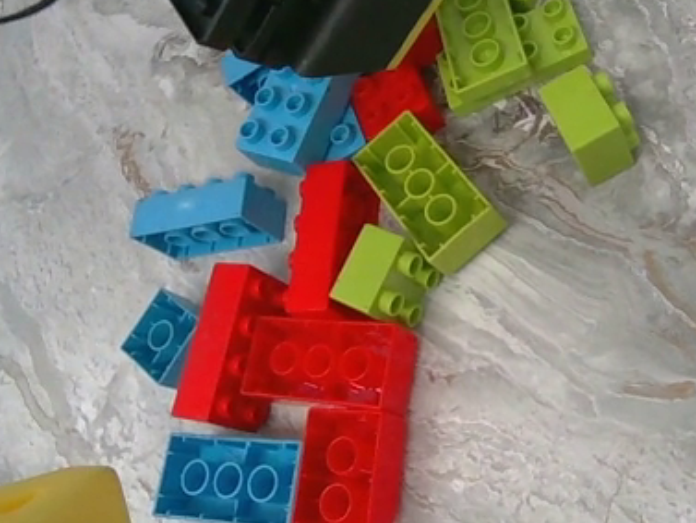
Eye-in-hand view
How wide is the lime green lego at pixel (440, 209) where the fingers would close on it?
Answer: Somewhere near 31 mm.
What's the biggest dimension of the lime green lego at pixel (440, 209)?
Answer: My estimate is 65 mm.
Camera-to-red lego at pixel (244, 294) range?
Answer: I'd say 290 mm.
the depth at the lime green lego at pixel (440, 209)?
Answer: It's roughly 283 mm from the lens.
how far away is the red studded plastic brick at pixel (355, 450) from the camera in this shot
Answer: Maybe 253 mm.
